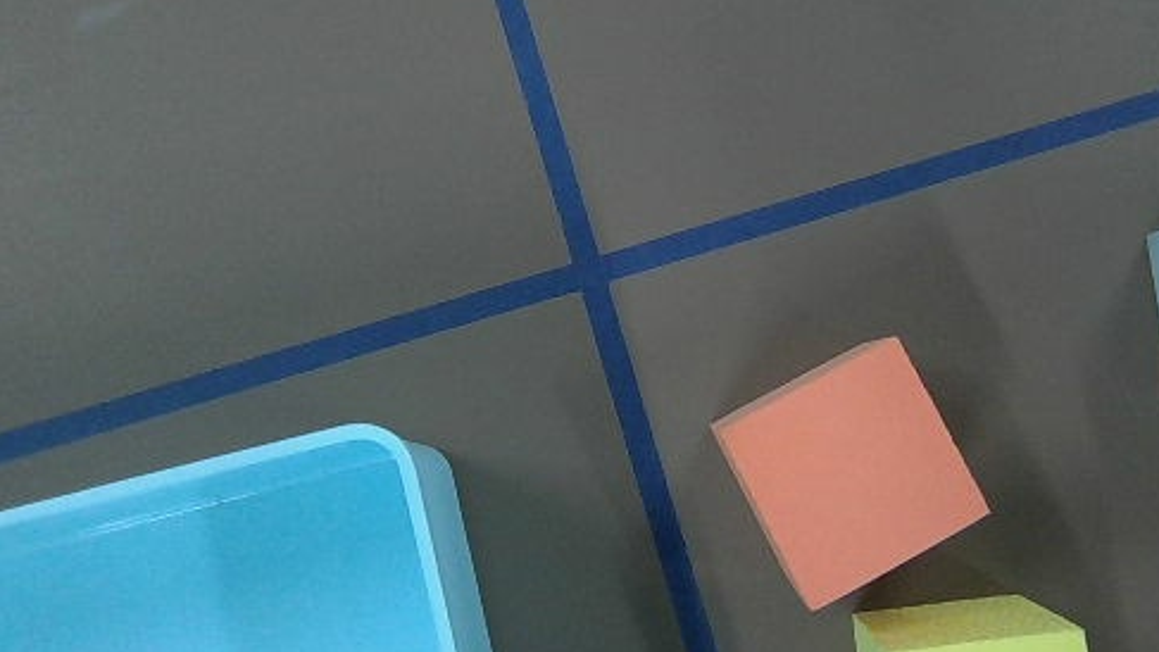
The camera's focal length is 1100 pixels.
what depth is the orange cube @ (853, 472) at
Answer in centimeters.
33.3 cm

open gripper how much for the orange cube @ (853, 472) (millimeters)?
63 mm

